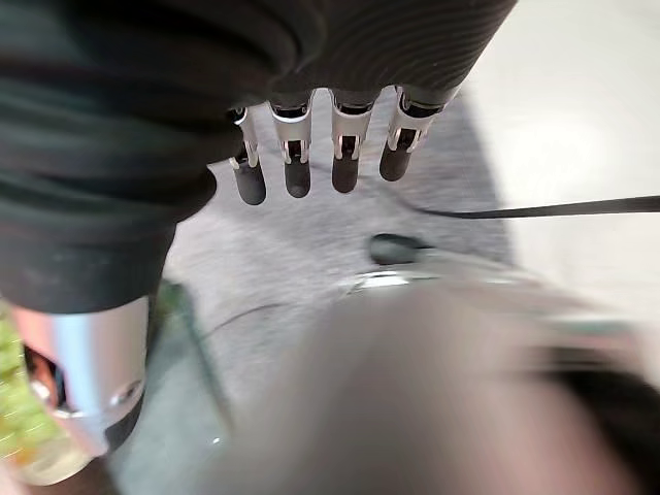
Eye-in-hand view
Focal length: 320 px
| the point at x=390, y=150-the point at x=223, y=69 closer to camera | The point at x=223, y=69. |
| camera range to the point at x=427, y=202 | 0.636 m. |
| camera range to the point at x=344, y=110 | 0.139 m. |
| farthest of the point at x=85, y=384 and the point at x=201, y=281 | The point at x=201, y=281. |
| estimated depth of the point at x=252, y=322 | 0.730 m. |
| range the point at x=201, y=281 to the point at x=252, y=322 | 0.157 m. |
